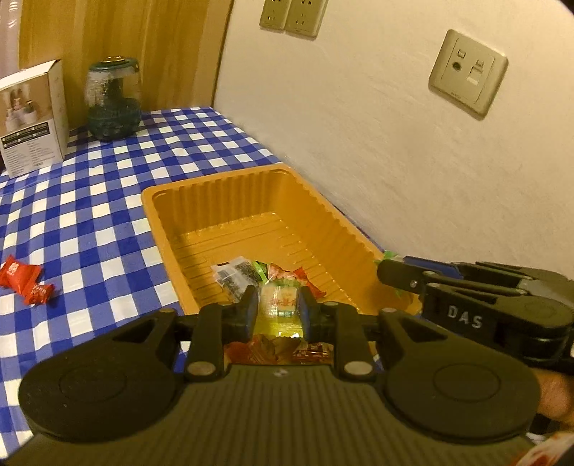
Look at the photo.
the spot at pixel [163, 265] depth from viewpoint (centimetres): 28.9
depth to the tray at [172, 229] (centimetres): 31.4
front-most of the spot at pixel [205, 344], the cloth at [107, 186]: spot at pixel [205, 344]
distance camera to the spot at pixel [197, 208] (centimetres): 32.6
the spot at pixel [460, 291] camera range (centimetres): 11.4
